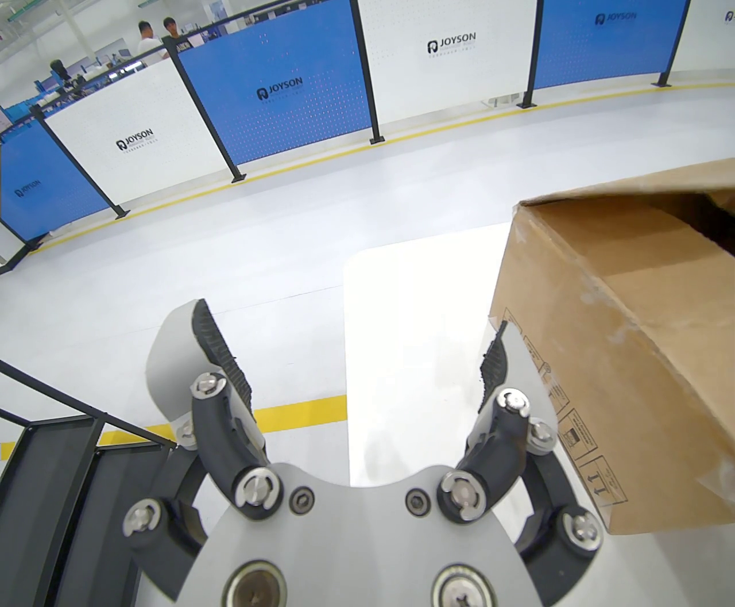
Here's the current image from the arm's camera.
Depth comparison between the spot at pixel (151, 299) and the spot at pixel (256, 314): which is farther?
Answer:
The spot at pixel (151, 299).
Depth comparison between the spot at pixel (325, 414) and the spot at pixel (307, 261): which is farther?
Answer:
The spot at pixel (307, 261).
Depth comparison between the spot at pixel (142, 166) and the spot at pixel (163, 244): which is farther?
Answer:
The spot at pixel (142, 166).
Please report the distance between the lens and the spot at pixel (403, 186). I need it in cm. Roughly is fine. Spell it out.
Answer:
Two hundred two centimetres.
